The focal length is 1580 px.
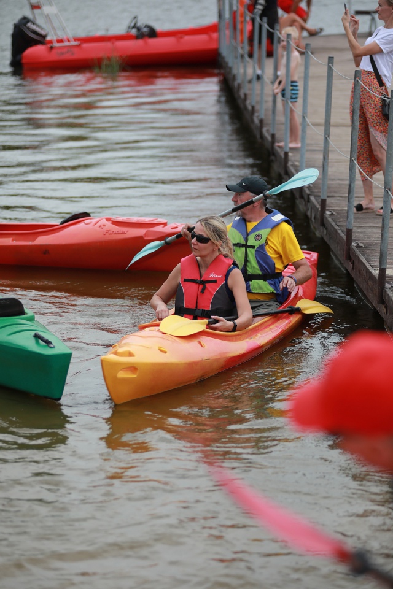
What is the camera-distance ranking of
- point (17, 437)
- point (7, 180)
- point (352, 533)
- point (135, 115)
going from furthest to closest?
point (135, 115), point (7, 180), point (17, 437), point (352, 533)

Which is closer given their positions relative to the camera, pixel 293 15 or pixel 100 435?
pixel 100 435

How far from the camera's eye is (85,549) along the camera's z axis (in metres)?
5.57

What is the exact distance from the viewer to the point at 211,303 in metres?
8.79

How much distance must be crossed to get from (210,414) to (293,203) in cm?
931

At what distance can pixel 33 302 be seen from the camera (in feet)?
36.6

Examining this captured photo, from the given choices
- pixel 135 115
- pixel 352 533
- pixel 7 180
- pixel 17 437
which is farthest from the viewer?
pixel 135 115

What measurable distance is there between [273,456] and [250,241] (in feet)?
9.64

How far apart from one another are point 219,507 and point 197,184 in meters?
11.8

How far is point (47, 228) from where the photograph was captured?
12.7 metres

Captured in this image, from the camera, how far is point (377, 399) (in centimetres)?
631

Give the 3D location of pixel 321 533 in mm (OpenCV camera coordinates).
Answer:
(451, 864, 5719)

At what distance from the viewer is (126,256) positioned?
12.3 meters

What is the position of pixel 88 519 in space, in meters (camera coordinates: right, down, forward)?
(-0.40, 0.84, 5.91)

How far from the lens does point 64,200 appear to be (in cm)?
1647

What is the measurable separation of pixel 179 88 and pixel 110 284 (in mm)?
20184

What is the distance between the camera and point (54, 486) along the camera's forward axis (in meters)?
6.34

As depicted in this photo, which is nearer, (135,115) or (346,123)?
(346,123)

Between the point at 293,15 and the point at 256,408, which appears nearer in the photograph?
the point at 256,408

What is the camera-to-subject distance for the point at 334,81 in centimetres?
2494

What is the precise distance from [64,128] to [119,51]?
1239 centimetres

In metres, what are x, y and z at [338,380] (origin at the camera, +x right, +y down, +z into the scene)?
(0.58, 0.35, 6.48)

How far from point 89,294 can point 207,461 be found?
4.98 metres
